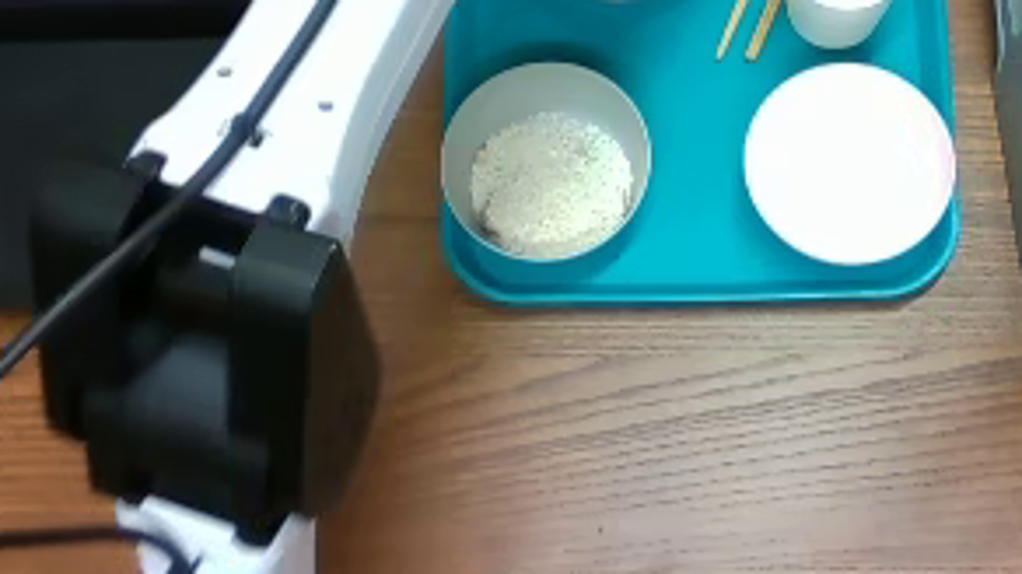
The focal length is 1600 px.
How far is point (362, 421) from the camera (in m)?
0.542
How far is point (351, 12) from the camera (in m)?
0.507
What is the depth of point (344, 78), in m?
0.496
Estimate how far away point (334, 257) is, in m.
0.460
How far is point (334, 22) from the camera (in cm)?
50.3
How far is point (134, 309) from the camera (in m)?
0.515
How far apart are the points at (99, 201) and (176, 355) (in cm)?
6.5
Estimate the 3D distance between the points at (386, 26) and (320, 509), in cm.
16.0
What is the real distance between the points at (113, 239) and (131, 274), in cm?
6.2
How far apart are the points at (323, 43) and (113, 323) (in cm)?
10.5
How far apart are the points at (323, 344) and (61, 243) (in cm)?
8.1
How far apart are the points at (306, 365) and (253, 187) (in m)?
0.055
